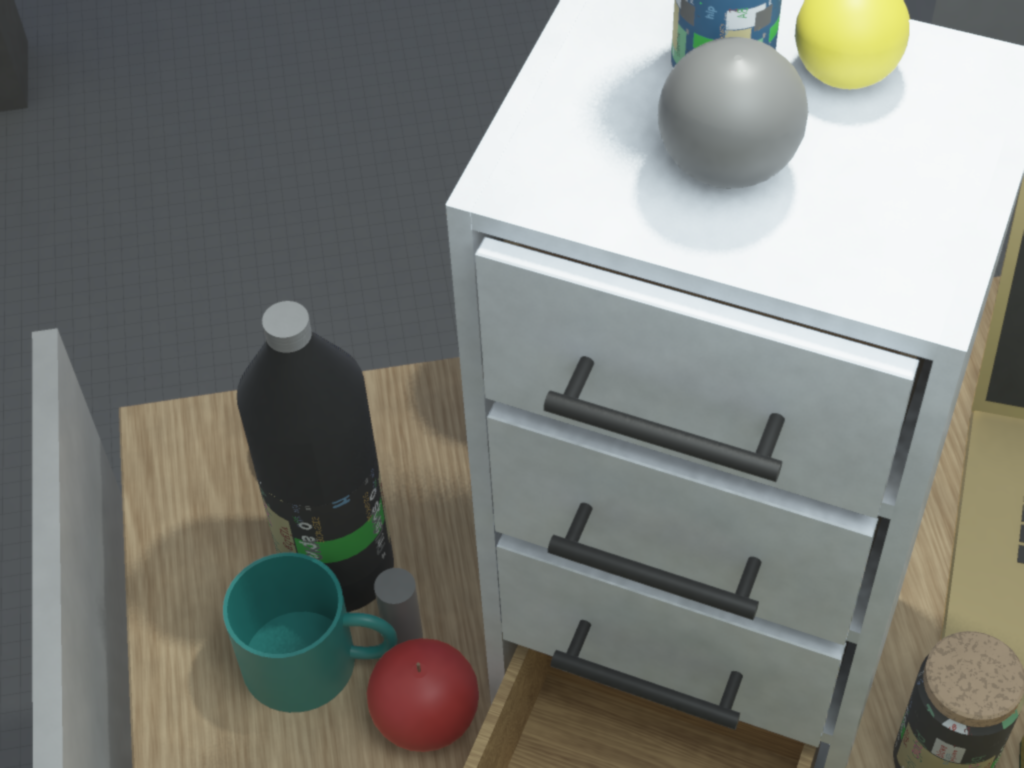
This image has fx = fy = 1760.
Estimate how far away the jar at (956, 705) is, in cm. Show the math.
Physical size ≈ 6.8 cm
Edges: (912, 691), (1013, 725)
Apparent size = √((1013 − 912)² + (725 − 691)²) = 107 px
Distance = focal length × physical size / apparent size = 1760 × 6.8 / 107 = 111.9 cm
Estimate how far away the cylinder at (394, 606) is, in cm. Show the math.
Physical size ≈ 2.9 cm
Edges: (378, 609), (417, 602)
Apparent size = √((417 − 378)² + (609 − 602)²) = 40 px
Distance = focal length × physical size / apparent size = 1760 × 2.9 / 40 = 127.6 cm
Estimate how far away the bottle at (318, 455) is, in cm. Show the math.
Physical size ≈ 8.5 cm
Edges: (255, 472), (374, 441)
Apparent size = √((374 − 255)² + (472 − 441)²) = 123 px
Distance = focal length × physical size / apparent size = 1760 × 8.5 / 123 = 121.6 cm
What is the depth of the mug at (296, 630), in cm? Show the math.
Physical size ≈ 11.7 cm
Edges: (243, 569), (344, 686)
Apparent size = √((344 − 243)² + (686 − 569)²) = 155 px
Distance = focal length × physical size / apparent size = 1760 × 11.7 / 155 = 132.9 cm
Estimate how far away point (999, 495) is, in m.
1.391
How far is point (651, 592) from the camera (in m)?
1.053
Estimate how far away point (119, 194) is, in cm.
277.1
